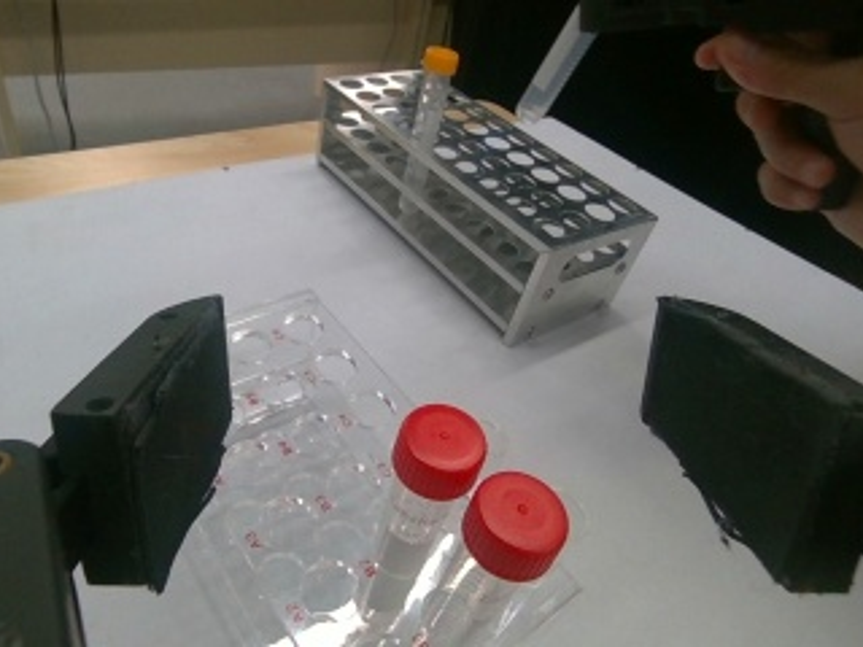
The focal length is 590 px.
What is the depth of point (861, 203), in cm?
25.5
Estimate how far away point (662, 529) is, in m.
0.275
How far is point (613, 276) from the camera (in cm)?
37.8
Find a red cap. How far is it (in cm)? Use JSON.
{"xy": [438, 448], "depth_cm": 13.2}
